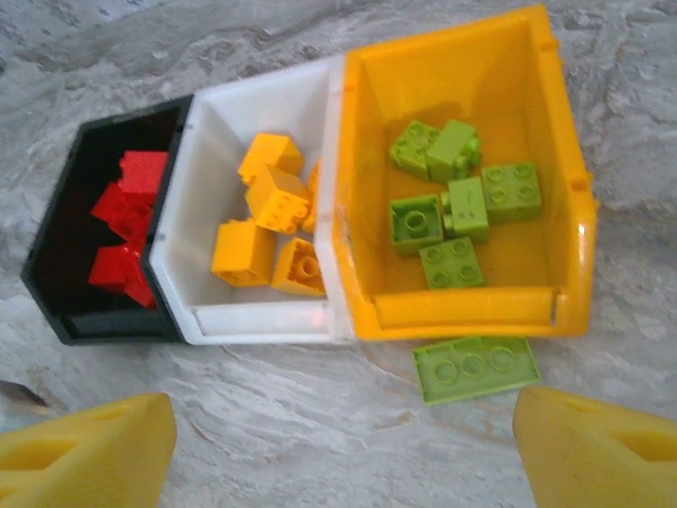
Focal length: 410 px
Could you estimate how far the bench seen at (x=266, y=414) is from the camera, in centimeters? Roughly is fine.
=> Roughly 27 cm
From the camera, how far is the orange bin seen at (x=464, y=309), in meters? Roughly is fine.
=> Roughly 0.22 m
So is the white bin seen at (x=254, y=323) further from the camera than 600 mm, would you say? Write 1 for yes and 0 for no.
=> 0
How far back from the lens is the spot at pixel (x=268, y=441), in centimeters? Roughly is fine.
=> Roughly 27 cm
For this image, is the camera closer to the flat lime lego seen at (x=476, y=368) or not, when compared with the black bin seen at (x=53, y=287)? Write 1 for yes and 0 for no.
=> 1
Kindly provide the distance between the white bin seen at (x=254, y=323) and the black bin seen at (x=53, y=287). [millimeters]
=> Roughly 170 mm
